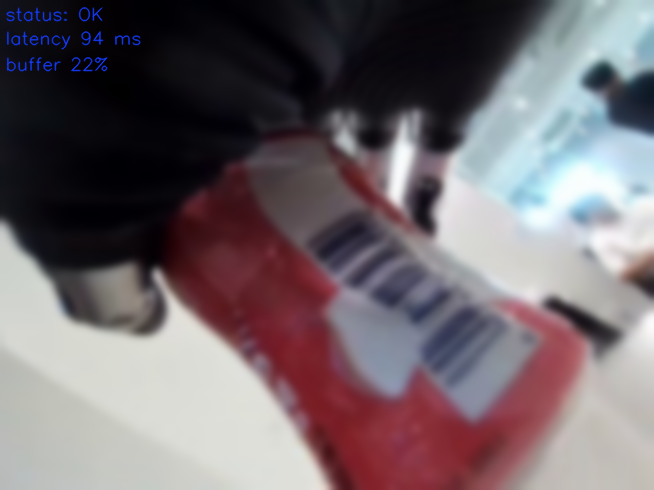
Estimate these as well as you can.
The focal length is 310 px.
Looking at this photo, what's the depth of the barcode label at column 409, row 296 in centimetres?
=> About 7.0 cm
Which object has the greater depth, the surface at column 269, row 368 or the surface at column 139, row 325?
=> The surface at column 139, row 325
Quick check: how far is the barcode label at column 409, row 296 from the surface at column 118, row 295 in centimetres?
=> About 7.6 cm
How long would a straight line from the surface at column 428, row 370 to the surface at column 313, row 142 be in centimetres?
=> About 6.7 cm
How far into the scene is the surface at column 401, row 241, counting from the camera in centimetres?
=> About 7.8 cm
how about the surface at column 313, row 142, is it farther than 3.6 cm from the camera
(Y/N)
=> Y
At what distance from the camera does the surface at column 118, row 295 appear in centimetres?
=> About 8.2 cm
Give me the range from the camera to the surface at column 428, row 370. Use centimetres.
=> About 6.3 cm
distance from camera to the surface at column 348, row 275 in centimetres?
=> About 7.4 cm
